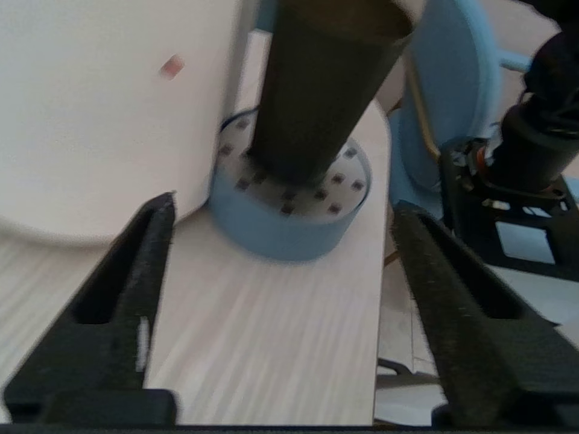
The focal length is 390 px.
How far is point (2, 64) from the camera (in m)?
0.17
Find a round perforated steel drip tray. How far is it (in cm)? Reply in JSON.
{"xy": [324, 202], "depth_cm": 27.0}
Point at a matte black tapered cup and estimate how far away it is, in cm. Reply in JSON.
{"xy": [340, 40], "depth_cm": 18.6}
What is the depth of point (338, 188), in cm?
28.2
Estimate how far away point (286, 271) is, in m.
0.29
